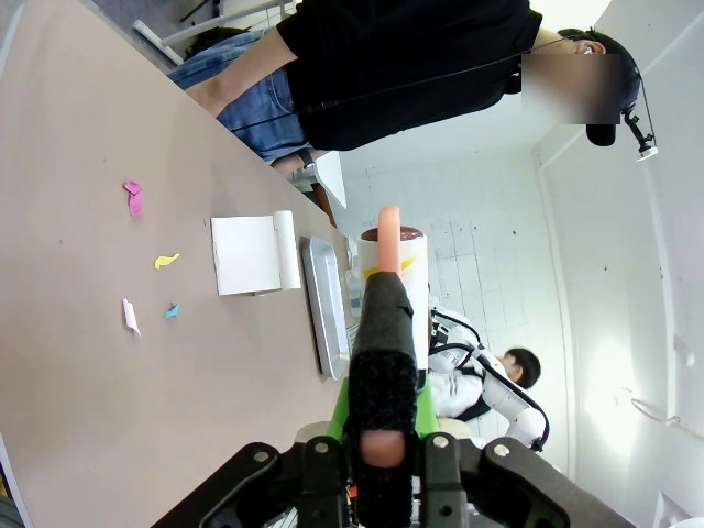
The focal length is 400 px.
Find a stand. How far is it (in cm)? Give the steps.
Position in the image: (248, 256)
Edge pixels: (213, 258), (296, 249)
Span in the image = √((296 - 213)² + (258 - 249)²) = 83 px
True span ≈ 11.2 cm
Depth = focal length · true span / span in the image = 400 · 11.2 / 83 = 54.0 cm
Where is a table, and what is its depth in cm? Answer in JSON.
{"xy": [66, 385], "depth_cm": 22.6}
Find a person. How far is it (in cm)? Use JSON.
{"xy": [385, 66], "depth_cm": 67.4}
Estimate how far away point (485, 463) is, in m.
0.086
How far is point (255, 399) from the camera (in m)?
0.548
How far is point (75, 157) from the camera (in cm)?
26.0
